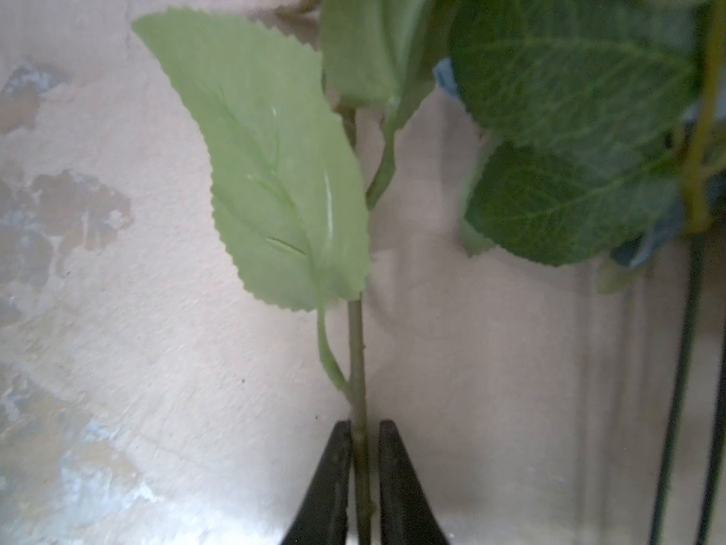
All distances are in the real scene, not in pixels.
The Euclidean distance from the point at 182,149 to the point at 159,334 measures 62 mm.
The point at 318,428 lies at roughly 101 mm from the camera.
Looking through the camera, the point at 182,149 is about 110 mm away.
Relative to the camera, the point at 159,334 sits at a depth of 105 mm.
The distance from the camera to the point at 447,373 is 102 mm.
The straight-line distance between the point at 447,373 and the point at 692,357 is 81 mm.
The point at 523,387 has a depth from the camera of 101 mm.
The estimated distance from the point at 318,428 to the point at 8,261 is 121 mm.
